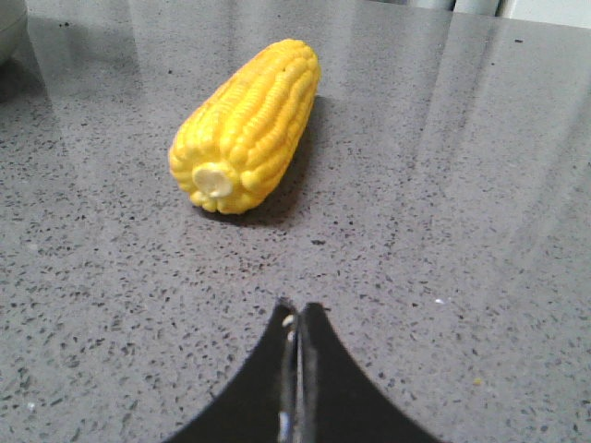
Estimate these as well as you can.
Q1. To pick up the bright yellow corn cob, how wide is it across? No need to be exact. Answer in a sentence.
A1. The span of the bright yellow corn cob from edge to edge is 5 centimeters.

